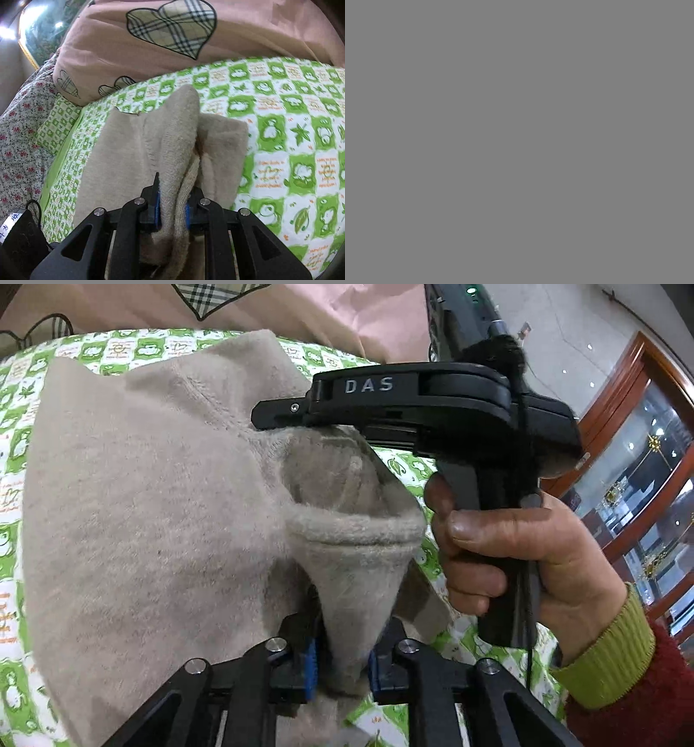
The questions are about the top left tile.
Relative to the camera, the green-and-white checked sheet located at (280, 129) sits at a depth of 11 centimetres.
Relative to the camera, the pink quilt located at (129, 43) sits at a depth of 25 centimetres.
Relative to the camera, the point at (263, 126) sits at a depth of 13 centimetres.
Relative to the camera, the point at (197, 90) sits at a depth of 23 centimetres.
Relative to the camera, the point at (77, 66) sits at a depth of 32 centimetres.
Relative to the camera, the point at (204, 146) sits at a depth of 14 centimetres.
